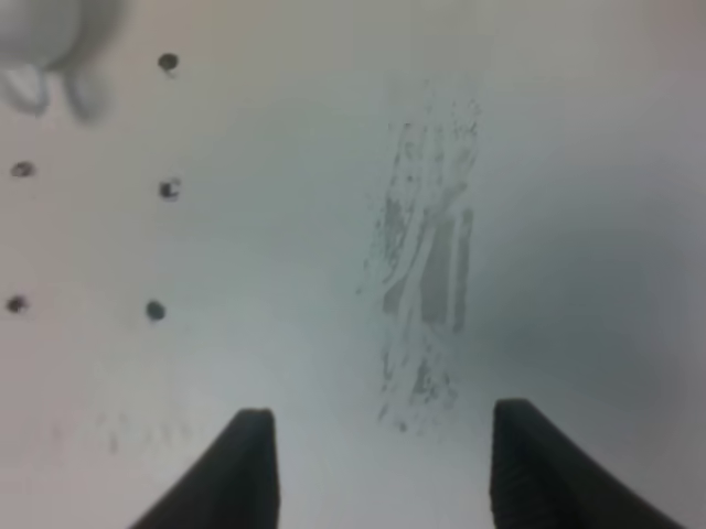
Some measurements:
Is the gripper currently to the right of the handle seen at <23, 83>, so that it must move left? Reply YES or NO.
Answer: YES
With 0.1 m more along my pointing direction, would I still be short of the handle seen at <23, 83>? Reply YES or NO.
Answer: YES
